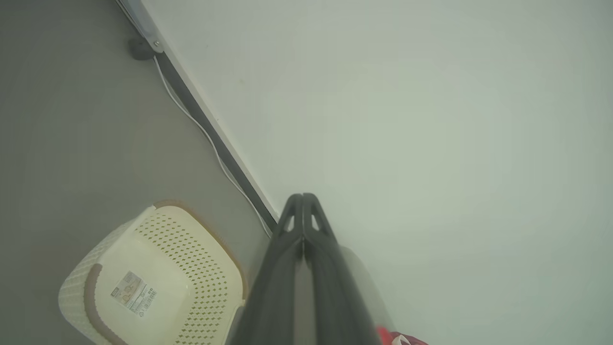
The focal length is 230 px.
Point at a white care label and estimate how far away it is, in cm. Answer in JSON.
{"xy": [135, 293], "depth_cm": 44.9}
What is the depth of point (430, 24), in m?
0.552
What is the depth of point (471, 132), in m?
0.676
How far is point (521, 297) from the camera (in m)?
0.977
